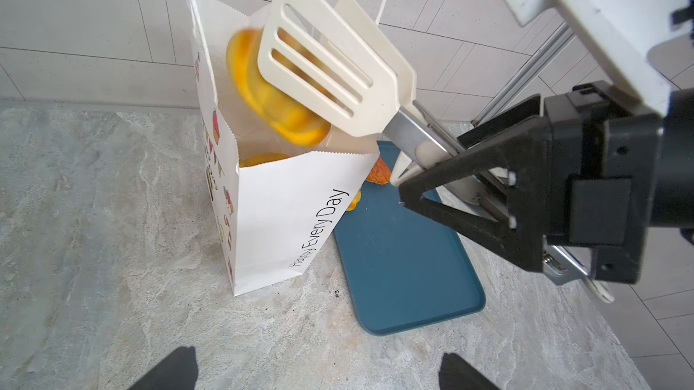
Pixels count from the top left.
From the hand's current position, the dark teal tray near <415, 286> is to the right.
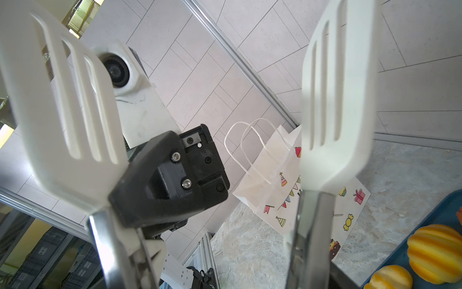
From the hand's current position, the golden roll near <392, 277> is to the right.
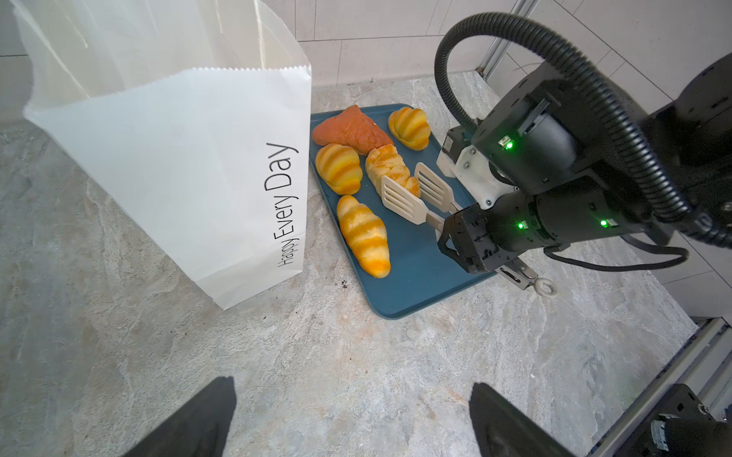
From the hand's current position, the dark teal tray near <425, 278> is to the right.
